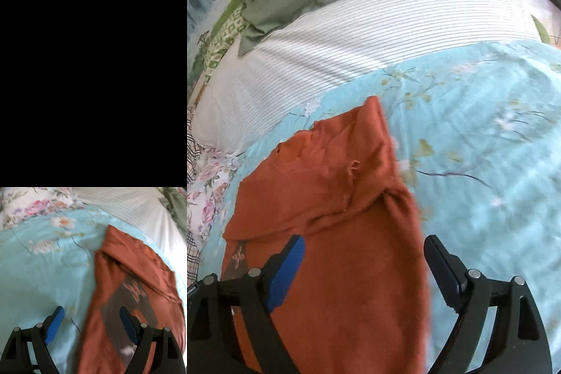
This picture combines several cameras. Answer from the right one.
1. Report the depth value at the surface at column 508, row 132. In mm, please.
About 155 mm from the camera.
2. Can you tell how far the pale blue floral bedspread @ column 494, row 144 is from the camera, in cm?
15.9 cm from the camera.
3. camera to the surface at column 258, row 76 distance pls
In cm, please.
Depth: 35.5 cm.
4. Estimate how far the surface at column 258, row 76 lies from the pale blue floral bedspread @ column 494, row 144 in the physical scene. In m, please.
That's roughly 0.574 m.
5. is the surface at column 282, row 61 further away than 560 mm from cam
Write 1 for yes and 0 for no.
0
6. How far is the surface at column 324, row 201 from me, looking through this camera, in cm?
Looks like 23.5 cm.
